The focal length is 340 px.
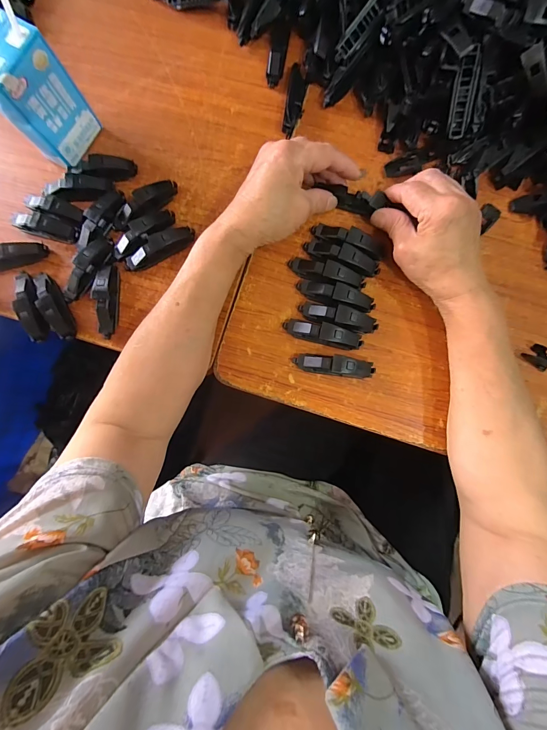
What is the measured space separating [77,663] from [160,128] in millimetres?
477

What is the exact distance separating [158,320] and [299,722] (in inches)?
11.08

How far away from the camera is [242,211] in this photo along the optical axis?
305 millimetres

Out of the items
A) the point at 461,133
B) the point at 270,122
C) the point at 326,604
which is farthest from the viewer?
the point at 270,122

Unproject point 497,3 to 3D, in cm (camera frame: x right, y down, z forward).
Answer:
(20.2, -32.6, 30.4)

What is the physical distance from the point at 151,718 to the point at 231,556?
4.13 inches

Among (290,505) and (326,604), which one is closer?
(326,604)

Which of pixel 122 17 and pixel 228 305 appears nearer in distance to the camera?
pixel 228 305

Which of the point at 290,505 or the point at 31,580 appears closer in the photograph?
the point at 31,580

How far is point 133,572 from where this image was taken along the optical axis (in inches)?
8.62

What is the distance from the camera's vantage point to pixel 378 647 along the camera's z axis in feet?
0.711

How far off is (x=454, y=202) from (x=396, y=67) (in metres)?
0.198

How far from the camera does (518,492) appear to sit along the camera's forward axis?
279mm

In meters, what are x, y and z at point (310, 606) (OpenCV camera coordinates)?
(0.026, 0.165, 0.231)

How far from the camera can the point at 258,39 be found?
0.396 metres

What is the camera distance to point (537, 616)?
21.9 centimetres

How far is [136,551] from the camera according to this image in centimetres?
22.7

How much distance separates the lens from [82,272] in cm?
35.3

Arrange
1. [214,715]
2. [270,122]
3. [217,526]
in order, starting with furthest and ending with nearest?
1. [270,122]
2. [217,526]
3. [214,715]

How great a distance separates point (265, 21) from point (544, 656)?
0.608 metres

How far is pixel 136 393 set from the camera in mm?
294

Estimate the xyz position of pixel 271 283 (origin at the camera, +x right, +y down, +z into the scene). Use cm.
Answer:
(-0.2, -8.7, 36.2)

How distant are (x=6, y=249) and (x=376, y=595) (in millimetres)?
478
